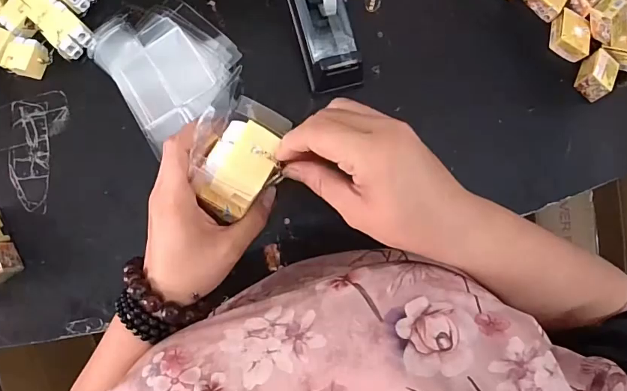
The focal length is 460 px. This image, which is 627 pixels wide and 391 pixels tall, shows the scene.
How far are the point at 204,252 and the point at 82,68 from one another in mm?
332

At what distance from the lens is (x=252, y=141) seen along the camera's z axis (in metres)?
0.30

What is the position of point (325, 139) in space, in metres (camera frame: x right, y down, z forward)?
(0.007, -0.032, 0.265)

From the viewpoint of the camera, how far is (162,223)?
31.1 centimetres

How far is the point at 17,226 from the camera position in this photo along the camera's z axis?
473mm

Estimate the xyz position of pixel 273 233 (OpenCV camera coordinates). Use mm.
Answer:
(-42, 40, 486)

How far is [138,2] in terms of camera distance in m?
0.50

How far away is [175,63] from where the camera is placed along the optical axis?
1.595 feet

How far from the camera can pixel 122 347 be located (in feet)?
1.05

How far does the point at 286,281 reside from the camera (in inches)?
15.94

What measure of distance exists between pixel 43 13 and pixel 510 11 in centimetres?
58.3

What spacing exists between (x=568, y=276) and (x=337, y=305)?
165 millimetres

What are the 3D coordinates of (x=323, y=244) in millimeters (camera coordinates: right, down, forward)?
(12, 52, 490)

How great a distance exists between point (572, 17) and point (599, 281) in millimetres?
373

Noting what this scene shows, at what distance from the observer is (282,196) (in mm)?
483

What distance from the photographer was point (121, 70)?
48.4cm
